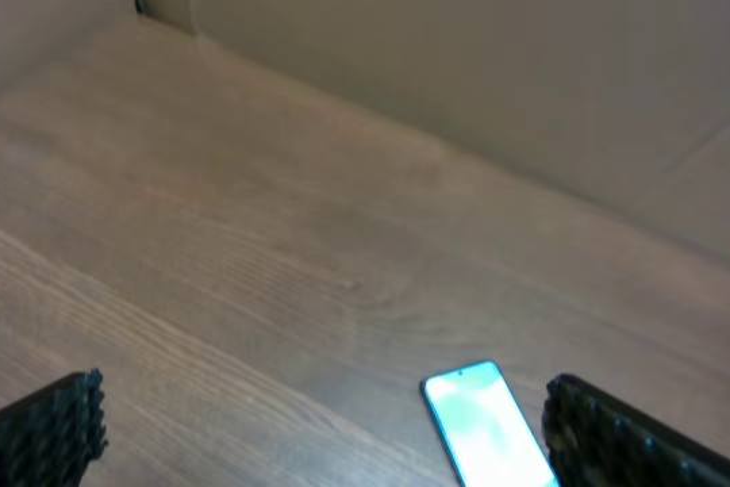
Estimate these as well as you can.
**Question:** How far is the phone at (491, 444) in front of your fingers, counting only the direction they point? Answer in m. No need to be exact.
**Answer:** Estimated 0.17 metres.

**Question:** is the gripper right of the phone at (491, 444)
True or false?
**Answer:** false

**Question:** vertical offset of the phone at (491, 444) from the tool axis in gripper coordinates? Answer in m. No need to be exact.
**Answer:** Go 0.23 metres down.

